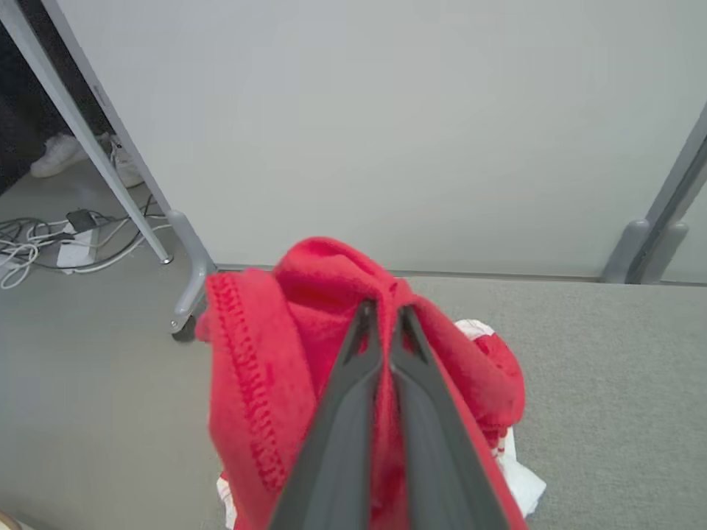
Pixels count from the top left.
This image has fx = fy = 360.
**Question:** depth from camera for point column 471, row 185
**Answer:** 0.639 m.

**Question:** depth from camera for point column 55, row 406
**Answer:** 0.810 m.

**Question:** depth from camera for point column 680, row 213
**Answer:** 0.579 m.

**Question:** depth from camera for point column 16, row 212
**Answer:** 1.357 m.

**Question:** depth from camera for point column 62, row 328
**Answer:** 0.966 m.

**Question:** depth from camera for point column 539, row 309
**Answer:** 0.376 m.

